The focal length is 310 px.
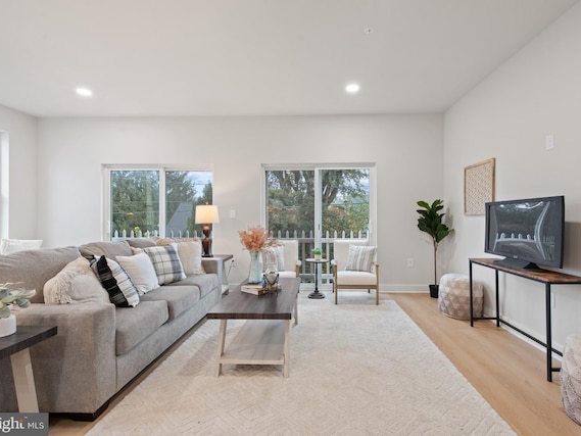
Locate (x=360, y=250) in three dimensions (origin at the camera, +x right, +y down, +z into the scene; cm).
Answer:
(102, 47, 440)

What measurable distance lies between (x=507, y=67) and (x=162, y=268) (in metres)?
4.19

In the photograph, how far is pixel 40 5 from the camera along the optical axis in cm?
246

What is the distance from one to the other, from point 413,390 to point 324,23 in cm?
289

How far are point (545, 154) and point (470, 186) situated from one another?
1.27 metres

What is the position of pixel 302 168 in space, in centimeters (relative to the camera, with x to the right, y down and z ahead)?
(21, -80, 505)

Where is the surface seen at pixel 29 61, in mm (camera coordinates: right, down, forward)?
(-2708, -1624, 3337)

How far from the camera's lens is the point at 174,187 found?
204 inches

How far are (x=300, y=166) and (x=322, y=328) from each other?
2.69m

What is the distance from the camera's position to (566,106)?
2402 millimetres

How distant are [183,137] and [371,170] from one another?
121 inches

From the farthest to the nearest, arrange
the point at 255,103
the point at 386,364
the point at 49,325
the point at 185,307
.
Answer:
the point at 255,103
the point at 185,307
the point at 386,364
the point at 49,325

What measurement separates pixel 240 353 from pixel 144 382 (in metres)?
0.68

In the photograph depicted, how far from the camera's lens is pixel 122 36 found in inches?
111

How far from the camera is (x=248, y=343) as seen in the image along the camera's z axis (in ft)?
8.58

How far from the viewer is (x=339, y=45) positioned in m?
2.88

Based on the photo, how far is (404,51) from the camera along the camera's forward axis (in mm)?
2967

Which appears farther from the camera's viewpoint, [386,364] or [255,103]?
[255,103]

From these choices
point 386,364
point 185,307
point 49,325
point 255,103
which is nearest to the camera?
point 49,325

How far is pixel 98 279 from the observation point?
7.77ft

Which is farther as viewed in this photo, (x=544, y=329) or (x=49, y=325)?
(x=544, y=329)

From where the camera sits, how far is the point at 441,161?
4.73 meters
